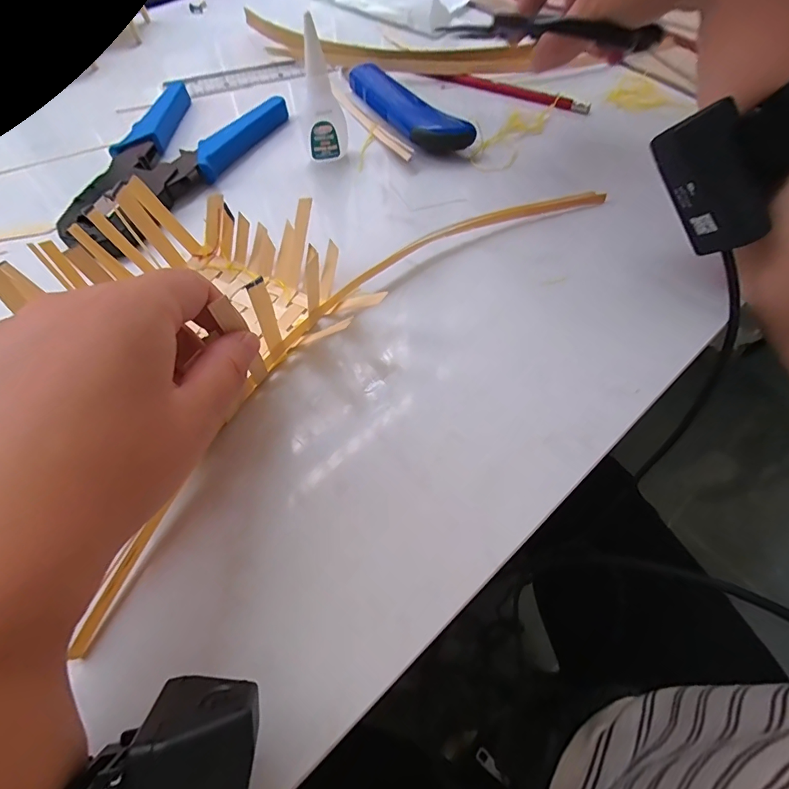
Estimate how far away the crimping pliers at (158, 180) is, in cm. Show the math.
Edge pixels: (99, 245), (280, 95)
True span parallel to the image plane ≈ 16.9 cm
Apparent span = √((280 − 99)² + (245 − 95)²) = 235 px
Focal length ≈ 440 px
Depth = focal length × true span ÷ apparent span = 440 × 16.9 ÷ 235 = 31.6 cm
